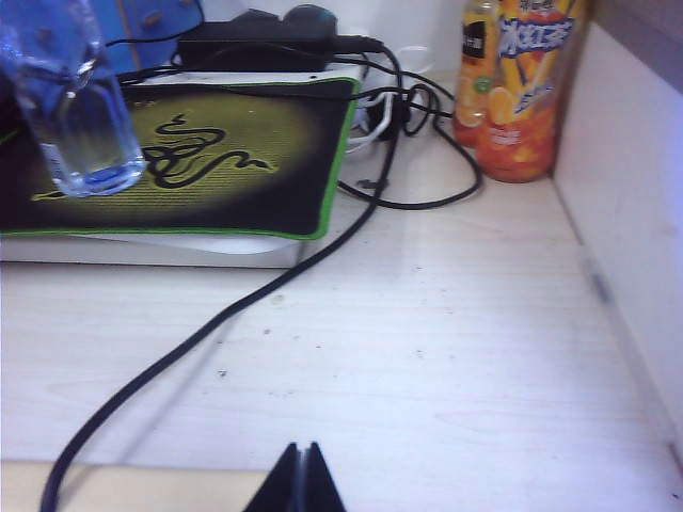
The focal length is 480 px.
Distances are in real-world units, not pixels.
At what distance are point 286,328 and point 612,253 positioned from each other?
21.1cm

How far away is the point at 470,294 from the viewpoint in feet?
1.04

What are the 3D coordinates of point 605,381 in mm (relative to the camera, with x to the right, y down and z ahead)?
(138, 68, 261)

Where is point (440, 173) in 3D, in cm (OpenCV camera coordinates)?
(8.5, -7.5, 44.8)

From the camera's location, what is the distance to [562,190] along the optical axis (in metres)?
0.40

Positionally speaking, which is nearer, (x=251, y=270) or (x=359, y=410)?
(x=359, y=410)

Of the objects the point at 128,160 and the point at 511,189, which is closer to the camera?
the point at 128,160

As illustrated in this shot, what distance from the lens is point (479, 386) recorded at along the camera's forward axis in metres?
0.26

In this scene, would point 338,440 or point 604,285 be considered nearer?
point 338,440

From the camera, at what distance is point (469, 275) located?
0.33m

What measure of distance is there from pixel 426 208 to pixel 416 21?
34.2 cm

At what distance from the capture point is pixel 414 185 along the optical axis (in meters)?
0.43

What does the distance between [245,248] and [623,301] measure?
227 millimetres

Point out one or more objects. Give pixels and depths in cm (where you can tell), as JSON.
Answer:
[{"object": "pale wooden desk", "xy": [428, 362], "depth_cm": 27.6}, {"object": "thick black cable", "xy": [213, 321]}]

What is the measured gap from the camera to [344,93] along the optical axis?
430 mm

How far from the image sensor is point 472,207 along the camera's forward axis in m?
0.40

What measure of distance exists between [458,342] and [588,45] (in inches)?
9.67

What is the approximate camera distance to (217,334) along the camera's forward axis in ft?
0.98
